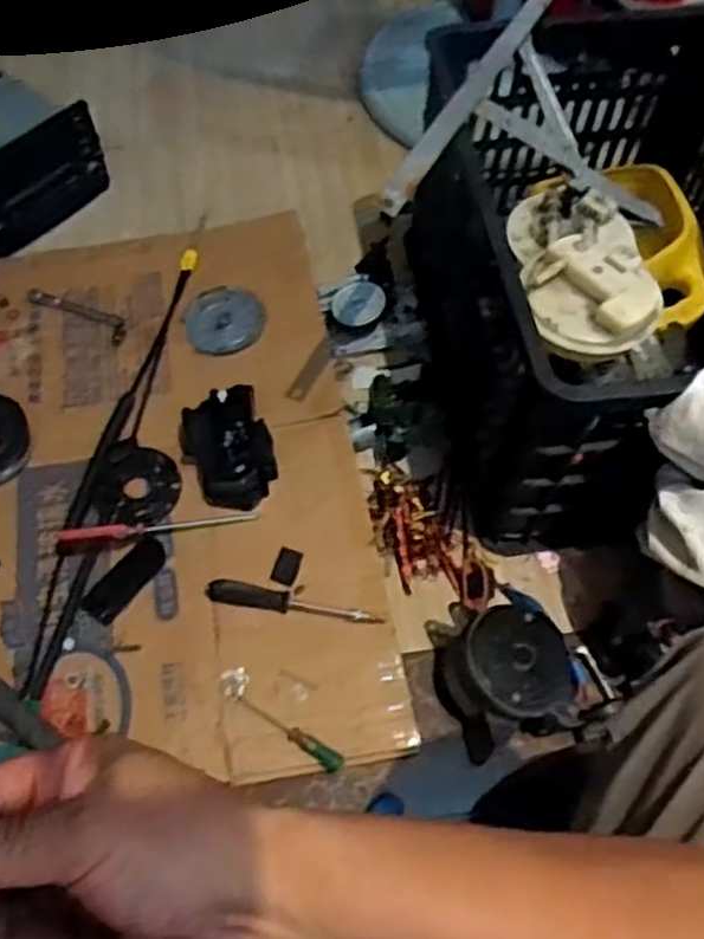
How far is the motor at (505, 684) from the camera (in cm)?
76.3
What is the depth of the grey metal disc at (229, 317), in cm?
101.5
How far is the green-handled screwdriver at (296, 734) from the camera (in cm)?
76.2
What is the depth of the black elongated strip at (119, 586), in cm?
85.5
